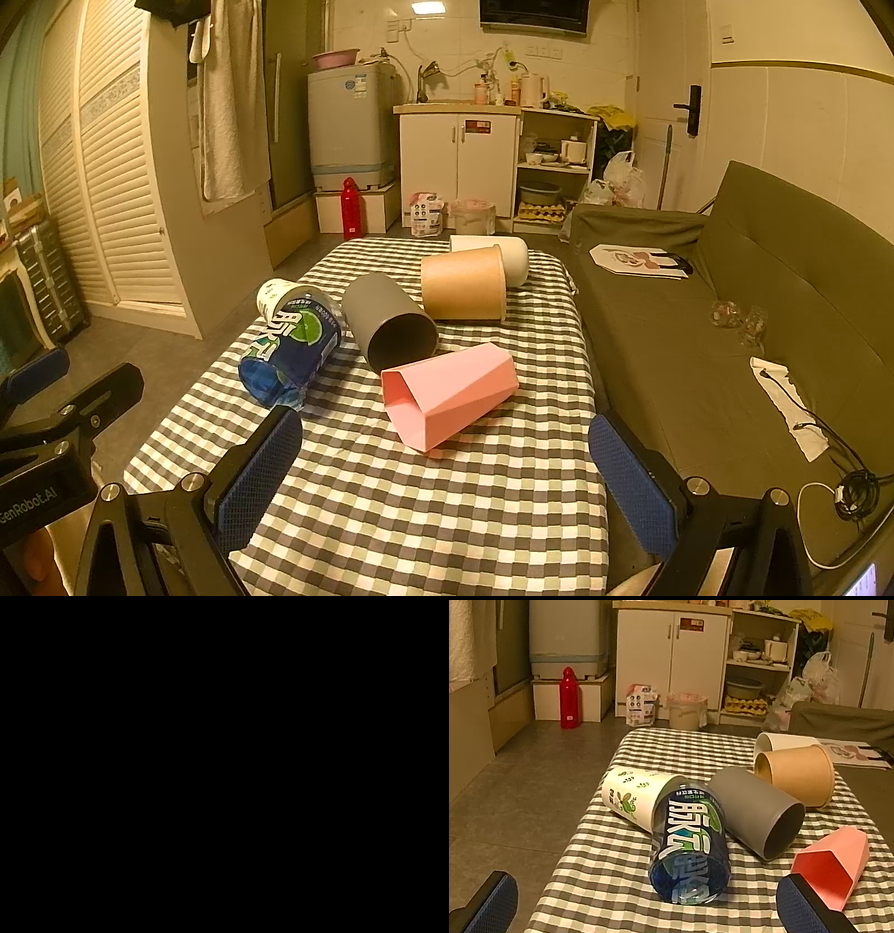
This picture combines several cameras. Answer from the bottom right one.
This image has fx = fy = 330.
To grasp the grey cup at column 759, row 811, the gripper must open about 2.6 in.
In this image, the depth of the grey cup at column 759, row 811 is roughly 12.1 in.
Comparing how far the brown paper cup at column 797, row 769 and the blue printed cup at column 690, row 846 are from the camera, the nearer is the blue printed cup.
